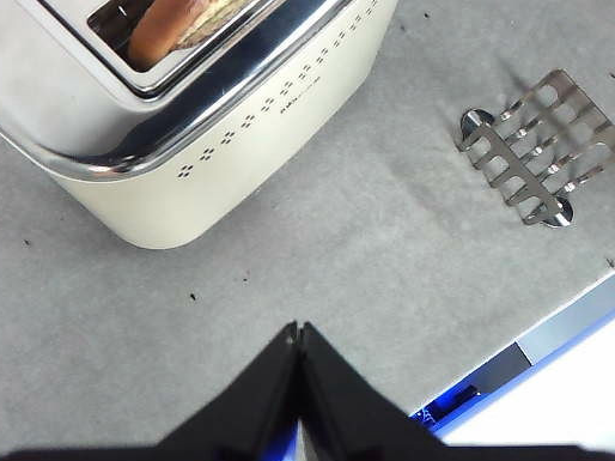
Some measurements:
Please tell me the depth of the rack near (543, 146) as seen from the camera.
Looking through the camera, the rack near (543, 146) is about 44.1 cm away.
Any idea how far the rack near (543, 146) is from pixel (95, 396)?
The straight-line distance between the rack near (543, 146) and pixel (95, 396) is 38.5 cm.
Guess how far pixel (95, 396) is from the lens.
The camera is separated from pixel (95, 396) by 36.6 cm.
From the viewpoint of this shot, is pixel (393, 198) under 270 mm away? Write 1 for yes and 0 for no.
0
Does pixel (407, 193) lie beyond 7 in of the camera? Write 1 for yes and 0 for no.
1
